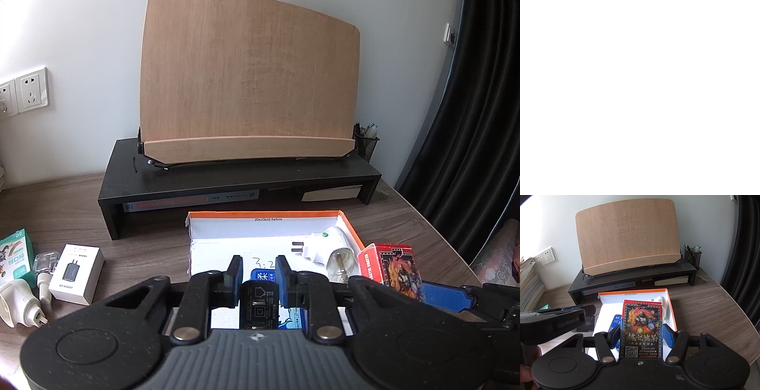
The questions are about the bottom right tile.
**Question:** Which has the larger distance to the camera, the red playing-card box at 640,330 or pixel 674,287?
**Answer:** pixel 674,287

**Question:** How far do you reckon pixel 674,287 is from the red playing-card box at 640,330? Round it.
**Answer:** 34 centimetres

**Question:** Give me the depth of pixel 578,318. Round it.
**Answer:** 11 centimetres

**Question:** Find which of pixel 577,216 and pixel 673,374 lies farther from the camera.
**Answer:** pixel 577,216

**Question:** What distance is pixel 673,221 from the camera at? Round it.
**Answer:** 34 centimetres

